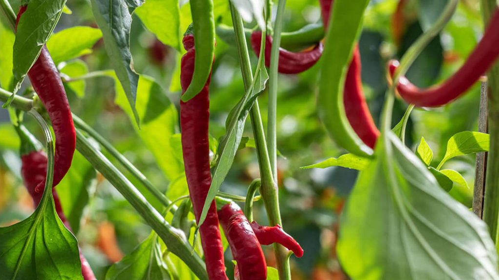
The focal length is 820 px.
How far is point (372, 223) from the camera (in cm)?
34.2
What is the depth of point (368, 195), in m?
0.35
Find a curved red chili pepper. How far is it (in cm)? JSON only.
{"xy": [202, 177], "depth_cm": 46.1}
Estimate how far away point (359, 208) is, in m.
0.34
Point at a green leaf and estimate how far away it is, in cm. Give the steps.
Pixel: (233, 137)
Opposite edges: (198, 224), (261, 69)
Size in pixels = sqrt((261 - 198)^2 + (224 - 69)^2) = 167 px
Actual size: about 8.6 cm
Depth = focal length * actual size / size in pixels = 820 * 8.6 / 167 = 42.2 cm
